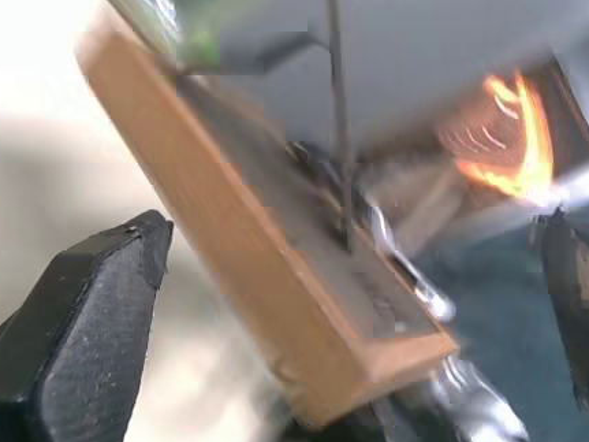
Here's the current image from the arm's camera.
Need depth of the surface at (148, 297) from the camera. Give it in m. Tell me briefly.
The depth of the surface at (148, 297) is 0.098 metres.
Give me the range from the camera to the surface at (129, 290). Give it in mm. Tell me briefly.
The surface at (129, 290) appears at a camera distance of 87 millimetres.
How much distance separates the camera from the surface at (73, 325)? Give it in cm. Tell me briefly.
Along the camera's viewing axis, the surface at (73, 325) is 6.7 centimetres out.
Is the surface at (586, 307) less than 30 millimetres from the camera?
No
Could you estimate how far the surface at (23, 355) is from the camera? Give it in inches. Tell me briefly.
The distance from the camera to the surface at (23, 355) is 2.5 inches.
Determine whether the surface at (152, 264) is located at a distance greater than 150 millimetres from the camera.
No
